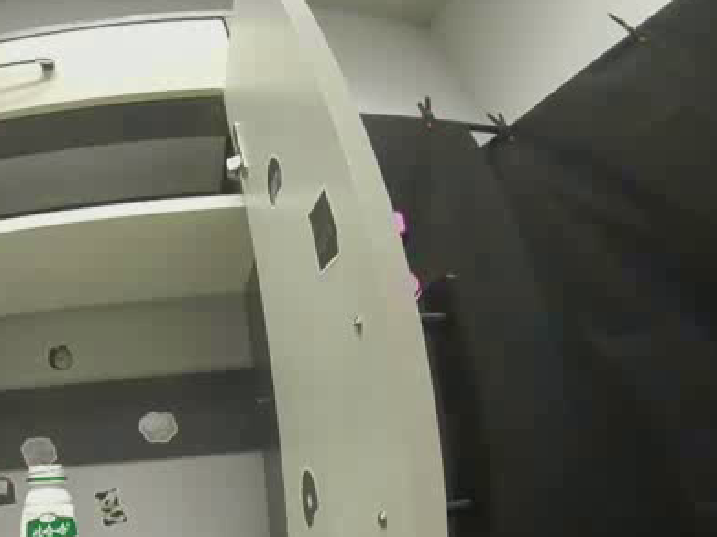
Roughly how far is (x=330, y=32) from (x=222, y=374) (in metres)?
1.604

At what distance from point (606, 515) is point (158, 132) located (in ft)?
3.127

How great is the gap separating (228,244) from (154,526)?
38.4cm

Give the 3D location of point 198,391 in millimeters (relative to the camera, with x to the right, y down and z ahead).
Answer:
(-194, 170, 679)

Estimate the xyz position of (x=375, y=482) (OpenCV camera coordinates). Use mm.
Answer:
(12, 110, 257)

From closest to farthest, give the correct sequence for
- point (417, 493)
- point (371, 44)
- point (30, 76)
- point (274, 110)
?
1. point (417, 493)
2. point (274, 110)
3. point (30, 76)
4. point (371, 44)

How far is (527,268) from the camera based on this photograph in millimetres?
1129

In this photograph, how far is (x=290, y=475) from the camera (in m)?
0.411

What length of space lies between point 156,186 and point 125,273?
0.176 meters

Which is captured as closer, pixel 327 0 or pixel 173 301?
pixel 173 301

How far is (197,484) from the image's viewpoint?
2.063 feet

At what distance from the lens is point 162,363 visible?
0.679 m

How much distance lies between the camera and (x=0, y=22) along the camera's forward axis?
4.943 feet

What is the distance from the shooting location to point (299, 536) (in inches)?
15.04

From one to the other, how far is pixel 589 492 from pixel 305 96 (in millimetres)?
920

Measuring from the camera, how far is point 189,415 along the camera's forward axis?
66.2cm

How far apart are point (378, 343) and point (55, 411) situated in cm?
53.1

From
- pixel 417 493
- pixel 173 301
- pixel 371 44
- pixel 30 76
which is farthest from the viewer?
pixel 371 44

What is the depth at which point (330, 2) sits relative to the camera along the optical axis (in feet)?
6.387

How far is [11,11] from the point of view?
1543mm

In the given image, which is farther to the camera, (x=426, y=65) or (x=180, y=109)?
(x=426, y=65)

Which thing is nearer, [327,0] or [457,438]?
[457,438]

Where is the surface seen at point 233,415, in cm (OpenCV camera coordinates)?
(-15.0, 20.3, 68.0)
